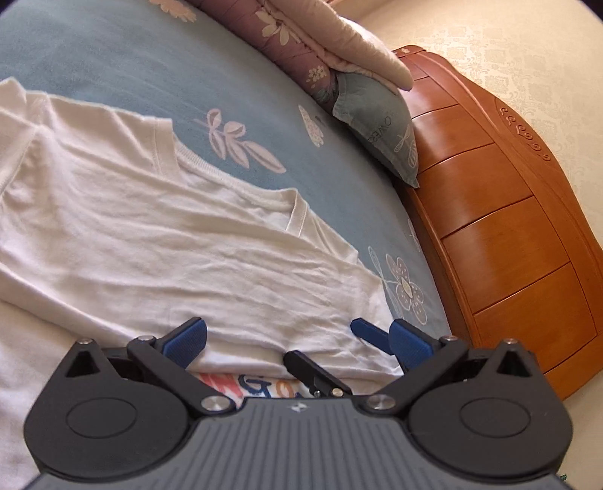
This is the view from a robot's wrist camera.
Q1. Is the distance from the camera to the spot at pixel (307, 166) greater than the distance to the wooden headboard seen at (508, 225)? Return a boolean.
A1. False

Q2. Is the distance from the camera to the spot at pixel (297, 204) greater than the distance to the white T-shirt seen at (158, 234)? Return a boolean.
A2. True

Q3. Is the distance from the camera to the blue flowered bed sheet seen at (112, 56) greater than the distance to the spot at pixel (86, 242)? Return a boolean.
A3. True

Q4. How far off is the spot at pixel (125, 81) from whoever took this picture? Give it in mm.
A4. The camera is 180 millimeters from the spot at pixel (125, 81).

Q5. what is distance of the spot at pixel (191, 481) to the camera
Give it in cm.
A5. Roughly 3.4 centimeters.

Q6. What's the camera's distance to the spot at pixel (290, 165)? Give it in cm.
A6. Looks like 35.2 centimeters.

